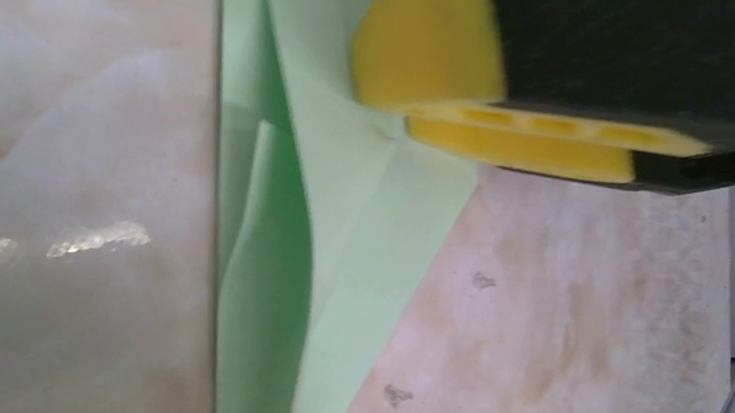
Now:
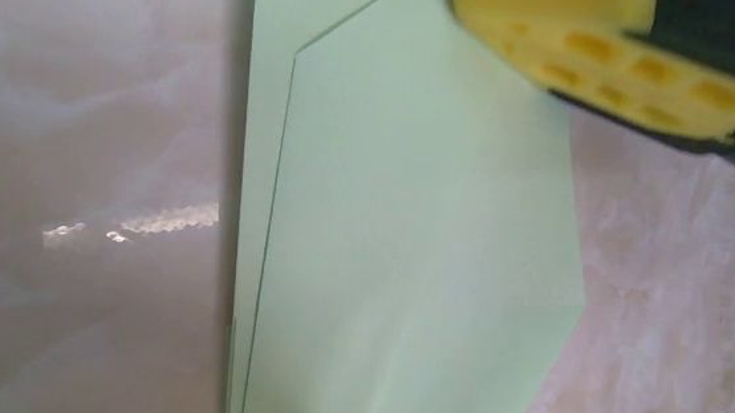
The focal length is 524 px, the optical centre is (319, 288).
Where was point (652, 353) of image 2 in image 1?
[574, 232]
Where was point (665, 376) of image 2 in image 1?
[586, 257]
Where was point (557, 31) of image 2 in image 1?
moved
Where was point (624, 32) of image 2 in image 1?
moved
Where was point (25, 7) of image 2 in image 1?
out of view
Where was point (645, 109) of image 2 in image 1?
moved
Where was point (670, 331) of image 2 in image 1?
[587, 219]
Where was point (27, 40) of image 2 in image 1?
out of view
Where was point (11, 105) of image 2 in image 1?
out of view
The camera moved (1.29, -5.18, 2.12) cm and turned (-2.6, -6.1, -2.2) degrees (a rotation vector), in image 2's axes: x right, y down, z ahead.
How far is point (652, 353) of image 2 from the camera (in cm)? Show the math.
Match in image 1: (574, 232)
Lens distortion: small
Without the rotation = (574, 232) rotated by (2.6, 6.1, 2.2) degrees = (651, 215)
Shift in y = 215 - 353 = -138 px
Pixels from centre = 215 - 288 = -73 px
Depth = (focal length · move down - pixels from centre · move ahead) / shift = (524 · (-5.18) - (-73) · 2.12) / (-138) = (-2714.32 - (-154.76)) / (-138) = -2559.56 / (-138) = 18.5 cm
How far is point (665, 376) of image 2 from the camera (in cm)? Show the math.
Match in image 1: (586, 257)
Lens distortion: small
Without the rotation = (586, 257) rotated by (2.6, 6.1, 2.2) degrees = (663, 242)
Shift in y = 242 - 376 = -134 px
Pixels from centre = 242 - 288 = -46 px
Depth = (focal length · move down - pixels from centre · move ahead) / shift = (524 · (-5.18) - (-46) · 2.12) / (-134) = (-2714.32 - (-97.52)) / (-134) = -2616.8 / (-134) = 19.5 cm
